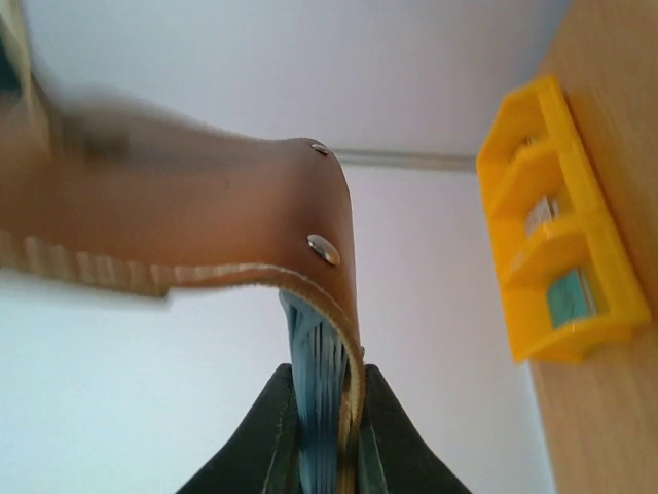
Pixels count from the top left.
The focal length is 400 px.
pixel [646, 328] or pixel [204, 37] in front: Pixel [646, 328].
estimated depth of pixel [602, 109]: 485 mm.
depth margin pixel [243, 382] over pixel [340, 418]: 574 mm.
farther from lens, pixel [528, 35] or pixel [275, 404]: Pixel [528, 35].
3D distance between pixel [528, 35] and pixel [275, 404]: 758 mm.
